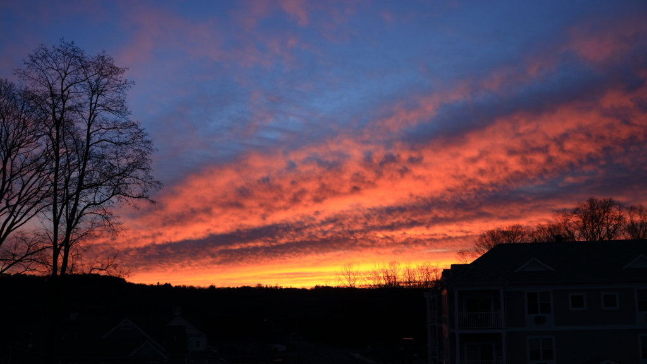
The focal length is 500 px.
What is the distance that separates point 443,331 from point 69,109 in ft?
92.7

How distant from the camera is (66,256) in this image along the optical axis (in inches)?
661

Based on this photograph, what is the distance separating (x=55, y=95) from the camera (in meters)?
16.9

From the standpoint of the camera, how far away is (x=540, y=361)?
29359mm

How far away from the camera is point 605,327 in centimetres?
2916

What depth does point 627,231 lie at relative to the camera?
67500mm

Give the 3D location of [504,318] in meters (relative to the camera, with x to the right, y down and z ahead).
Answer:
(10.71, 8.05, 29.56)

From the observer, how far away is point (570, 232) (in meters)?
72.1

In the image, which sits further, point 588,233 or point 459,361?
point 588,233

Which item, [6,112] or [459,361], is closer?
[6,112]

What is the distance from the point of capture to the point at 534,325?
29.8 m

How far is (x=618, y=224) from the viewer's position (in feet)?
222

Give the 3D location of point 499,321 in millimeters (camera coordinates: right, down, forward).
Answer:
(10332, 8218, 29344)

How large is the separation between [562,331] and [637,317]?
170 inches

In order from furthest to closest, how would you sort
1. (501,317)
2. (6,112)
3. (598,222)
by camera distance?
(598,222)
(501,317)
(6,112)

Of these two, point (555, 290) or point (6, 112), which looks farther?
point (555, 290)

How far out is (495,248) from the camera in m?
35.8

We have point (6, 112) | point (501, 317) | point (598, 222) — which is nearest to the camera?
point (6, 112)

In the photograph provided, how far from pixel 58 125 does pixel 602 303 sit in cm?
2972

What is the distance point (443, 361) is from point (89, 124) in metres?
28.0

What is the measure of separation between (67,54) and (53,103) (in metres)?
1.73

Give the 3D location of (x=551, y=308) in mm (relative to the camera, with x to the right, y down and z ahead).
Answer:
(13612, 7549, 29781)

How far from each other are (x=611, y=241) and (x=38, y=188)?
3480cm
